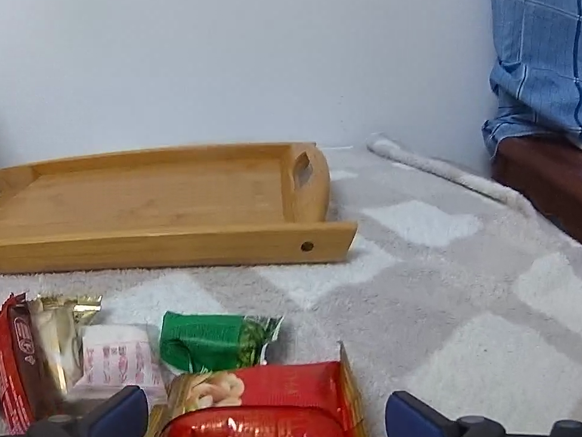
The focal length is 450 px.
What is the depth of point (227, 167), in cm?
46.8
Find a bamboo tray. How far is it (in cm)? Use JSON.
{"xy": [206, 205], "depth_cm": 36.9}
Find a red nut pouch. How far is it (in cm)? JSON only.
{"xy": [268, 421], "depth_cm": 15.0}
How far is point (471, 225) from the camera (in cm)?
35.3
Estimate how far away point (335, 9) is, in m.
0.596
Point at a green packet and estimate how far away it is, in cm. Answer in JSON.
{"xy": [196, 343], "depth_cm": 20.0}
